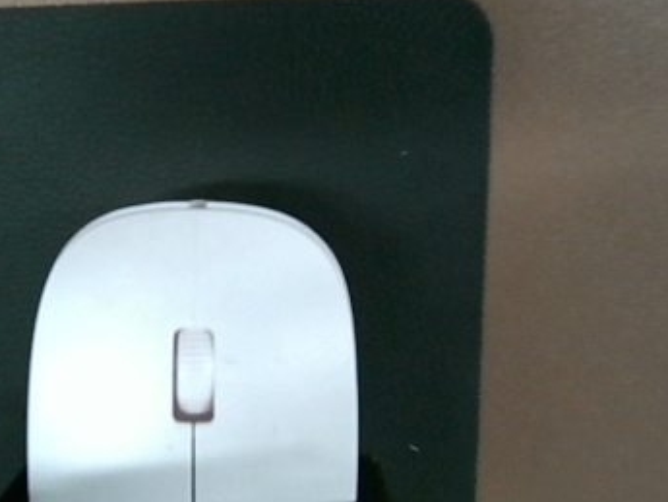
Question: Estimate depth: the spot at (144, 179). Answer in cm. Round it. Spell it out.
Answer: sixteen centimetres

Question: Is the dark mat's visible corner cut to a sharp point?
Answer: No, the corner is rounded.

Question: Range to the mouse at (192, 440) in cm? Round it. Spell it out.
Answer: twelve centimetres

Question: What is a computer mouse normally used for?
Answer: It is used to move the pointer and click on things on a computer screen.

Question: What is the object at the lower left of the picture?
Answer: It is a white computer mouse with a scroll wheel.

